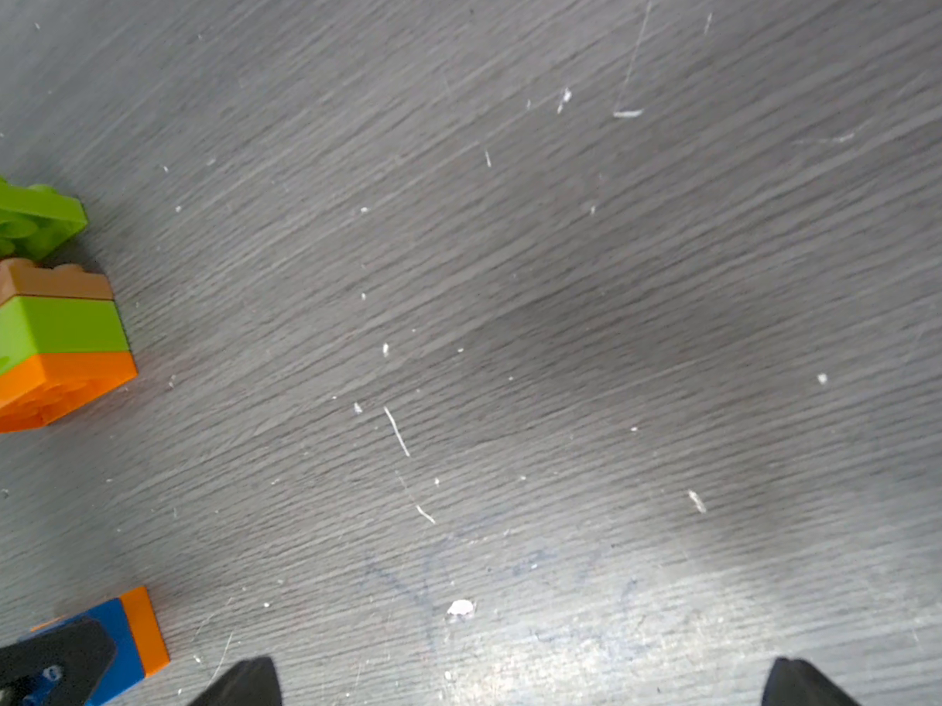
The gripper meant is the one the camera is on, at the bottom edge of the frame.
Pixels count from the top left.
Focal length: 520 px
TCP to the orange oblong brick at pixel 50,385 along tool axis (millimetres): 96
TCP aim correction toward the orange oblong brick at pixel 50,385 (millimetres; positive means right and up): [-168, 8]
